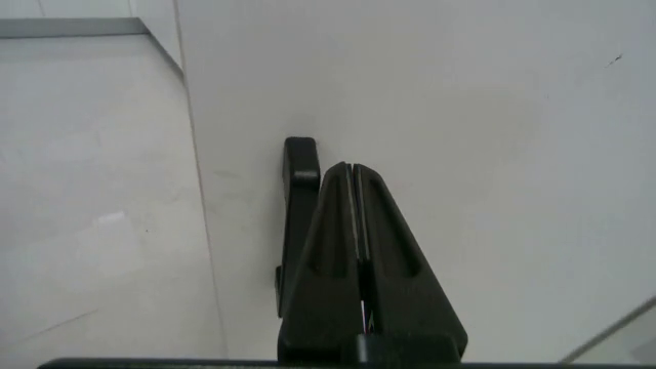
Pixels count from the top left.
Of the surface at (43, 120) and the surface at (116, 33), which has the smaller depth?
surface at (43, 120)

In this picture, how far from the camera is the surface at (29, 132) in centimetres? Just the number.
106.9

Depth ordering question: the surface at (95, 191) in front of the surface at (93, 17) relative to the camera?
yep

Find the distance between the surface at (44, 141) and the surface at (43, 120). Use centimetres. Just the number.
13.0

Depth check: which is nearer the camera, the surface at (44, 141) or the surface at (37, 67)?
surface at (44, 141)

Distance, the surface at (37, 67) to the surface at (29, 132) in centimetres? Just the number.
47.3

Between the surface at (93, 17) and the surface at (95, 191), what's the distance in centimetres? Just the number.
109.5

